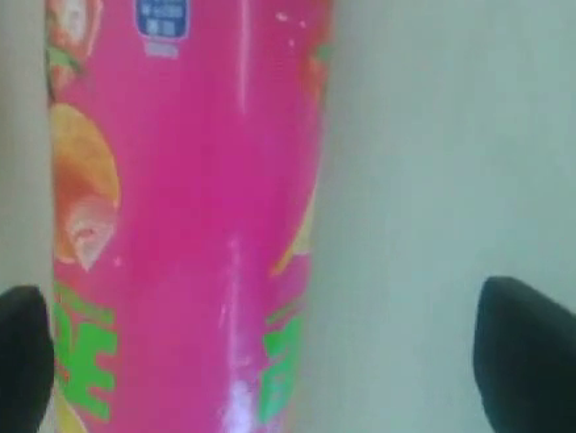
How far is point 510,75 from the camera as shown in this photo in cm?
19.1

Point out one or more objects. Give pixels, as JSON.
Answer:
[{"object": "magenta chip tube", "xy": [187, 187]}]

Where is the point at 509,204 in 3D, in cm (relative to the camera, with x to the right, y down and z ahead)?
(6.8, -0.4, 20.3)

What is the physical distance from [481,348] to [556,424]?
23mm

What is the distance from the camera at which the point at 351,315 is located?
0.222m

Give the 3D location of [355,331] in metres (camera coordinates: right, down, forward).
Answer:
(0.023, 0.039, 0.223)

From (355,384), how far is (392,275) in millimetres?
43

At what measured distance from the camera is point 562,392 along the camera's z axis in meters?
0.083

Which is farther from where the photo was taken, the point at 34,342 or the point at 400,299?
the point at 400,299

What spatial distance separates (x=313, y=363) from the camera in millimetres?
229

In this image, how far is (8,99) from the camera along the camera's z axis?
0.218 m

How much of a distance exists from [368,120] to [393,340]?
2.97 inches

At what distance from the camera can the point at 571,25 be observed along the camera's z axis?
0.607 ft

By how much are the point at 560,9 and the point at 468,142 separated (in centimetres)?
4.3

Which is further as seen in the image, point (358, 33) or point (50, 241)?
point (50, 241)

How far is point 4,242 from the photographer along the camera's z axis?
23.5 cm

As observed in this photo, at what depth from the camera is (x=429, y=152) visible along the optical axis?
0.661 feet

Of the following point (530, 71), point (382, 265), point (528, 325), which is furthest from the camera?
point (382, 265)
